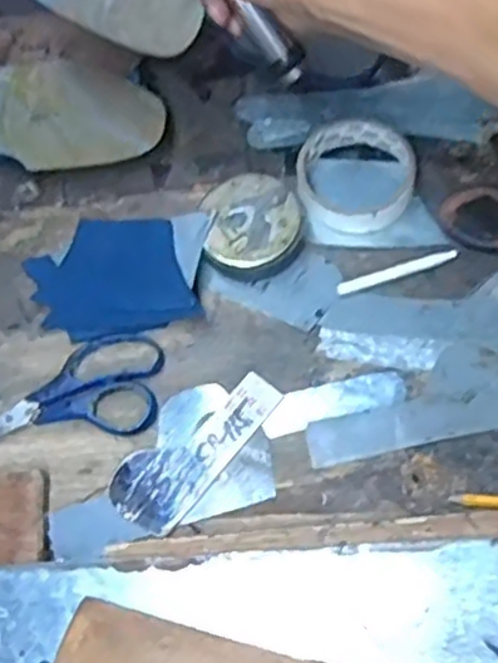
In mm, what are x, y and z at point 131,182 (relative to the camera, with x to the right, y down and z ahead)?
(-91, -116, 648)

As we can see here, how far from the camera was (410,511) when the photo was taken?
1.661 feet

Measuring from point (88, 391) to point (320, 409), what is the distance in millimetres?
160

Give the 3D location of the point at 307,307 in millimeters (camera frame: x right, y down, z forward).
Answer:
(43, -17, 570)

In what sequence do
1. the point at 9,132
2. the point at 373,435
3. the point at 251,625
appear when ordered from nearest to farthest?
the point at 251,625
the point at 373,435
the point at 9,132

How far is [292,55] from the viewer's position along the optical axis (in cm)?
54.6

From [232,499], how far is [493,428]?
177mm

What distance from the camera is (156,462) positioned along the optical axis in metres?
0.537

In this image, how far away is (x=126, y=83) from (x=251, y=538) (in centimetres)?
36.6

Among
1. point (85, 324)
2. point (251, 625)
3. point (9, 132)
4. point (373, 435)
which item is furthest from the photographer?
point (9, 132)

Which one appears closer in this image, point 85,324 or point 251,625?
point 251,625

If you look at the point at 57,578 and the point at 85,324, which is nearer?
the point at 57,578

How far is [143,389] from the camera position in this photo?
561mm

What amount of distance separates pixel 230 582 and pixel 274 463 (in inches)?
3.38

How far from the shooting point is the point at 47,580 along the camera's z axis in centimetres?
49.6

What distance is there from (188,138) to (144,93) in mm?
47

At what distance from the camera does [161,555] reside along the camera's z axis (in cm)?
49.4

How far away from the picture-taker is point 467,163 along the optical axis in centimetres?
60.3

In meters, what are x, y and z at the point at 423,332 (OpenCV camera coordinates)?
(0.121, 0.001, 0.545)

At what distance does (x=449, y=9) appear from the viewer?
411 millimetres

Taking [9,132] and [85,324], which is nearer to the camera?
[85,324]

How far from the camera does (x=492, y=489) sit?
50.0 cm

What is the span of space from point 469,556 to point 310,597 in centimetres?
9.7
